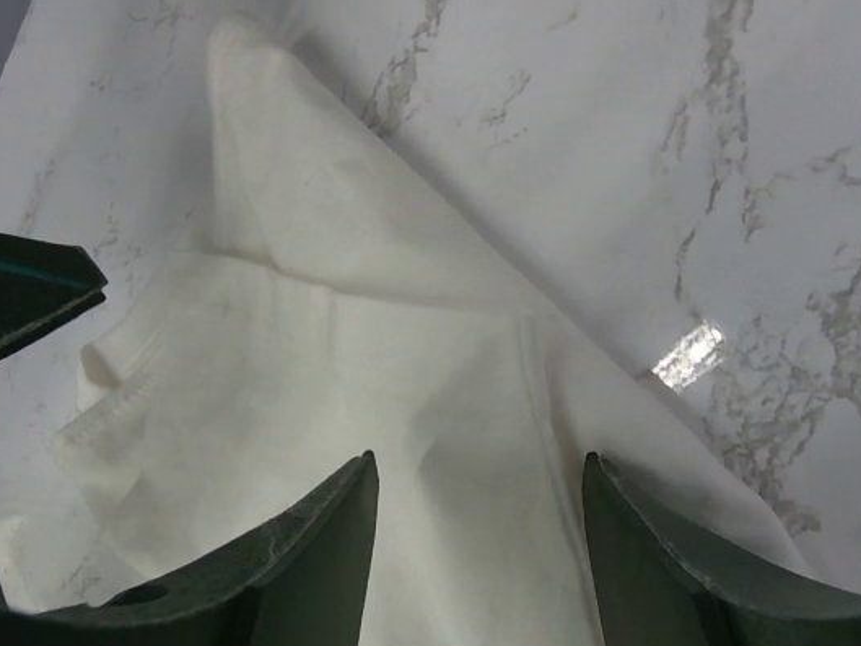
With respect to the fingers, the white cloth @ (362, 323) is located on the left.
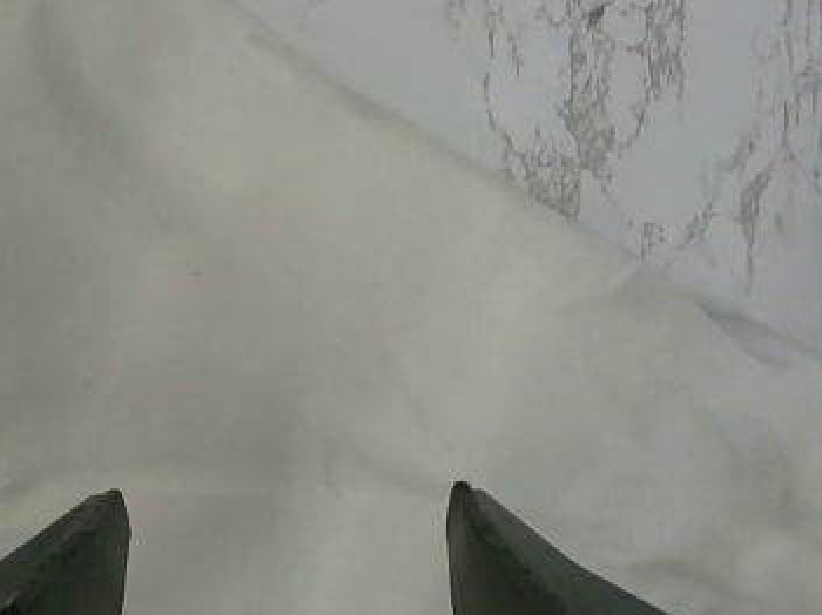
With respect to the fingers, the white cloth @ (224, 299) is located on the left.
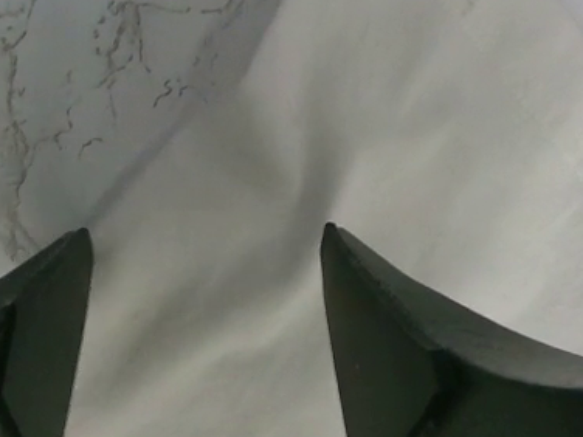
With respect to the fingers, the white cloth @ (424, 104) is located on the right.
